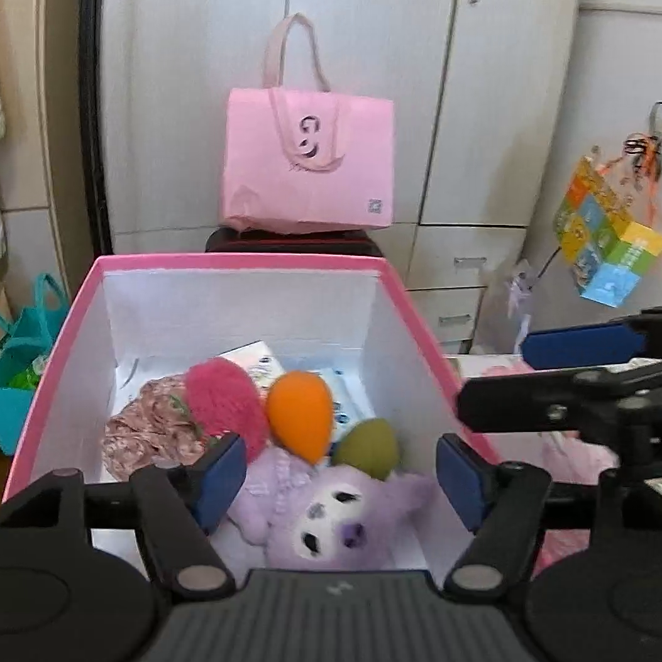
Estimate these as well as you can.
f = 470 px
> hey, quick one: if someone slid the orange soft ball over to the pink tote bag seen at column 307, row 158, would it be getting closer to the camera or farther from it?
farther
> Is the orange soft ball too wide to fit between gripper fingers that open to 0.08 m? Write 1 for yes and 0 for no.
0
> which way does the orange soft ball move in the image to get to the pink tote bag seen at column 307, row 158, up or down?
up
